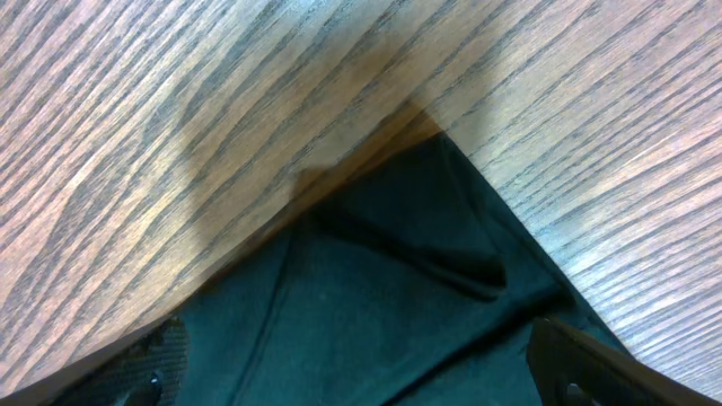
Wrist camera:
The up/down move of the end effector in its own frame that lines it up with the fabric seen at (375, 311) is 3.6 cm down.
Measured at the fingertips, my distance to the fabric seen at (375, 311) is 6.2 cm.
